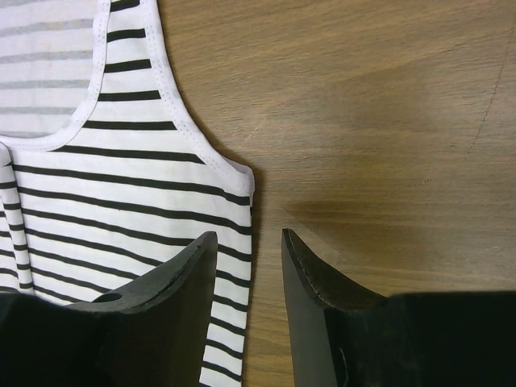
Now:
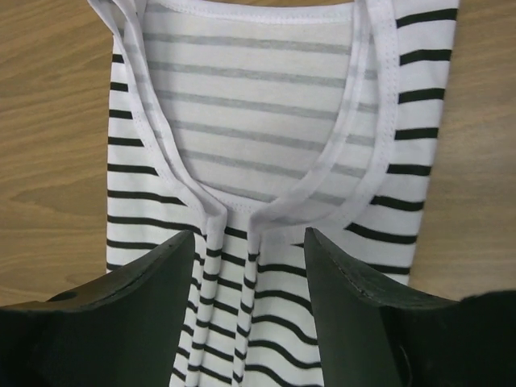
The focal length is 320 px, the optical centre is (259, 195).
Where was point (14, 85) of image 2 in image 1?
out of view
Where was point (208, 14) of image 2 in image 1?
out of view
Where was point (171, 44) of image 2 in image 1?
out of view
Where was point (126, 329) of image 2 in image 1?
on the gripper
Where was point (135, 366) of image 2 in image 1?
on the gripper
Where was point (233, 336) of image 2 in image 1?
hidden
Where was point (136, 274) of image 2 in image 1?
on the gripper
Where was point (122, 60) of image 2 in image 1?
out of view
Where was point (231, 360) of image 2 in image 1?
hidden
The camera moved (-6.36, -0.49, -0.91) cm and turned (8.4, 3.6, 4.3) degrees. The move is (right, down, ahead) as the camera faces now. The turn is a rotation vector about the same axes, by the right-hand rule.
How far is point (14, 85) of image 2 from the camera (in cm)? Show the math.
In image 1: out of view, so can't triangulate
Estimated depth ~ 26.2 cm
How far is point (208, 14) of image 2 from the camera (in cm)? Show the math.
In image 1: out of view, so can't triangulate
Estimated depth ~ 20.0 cm
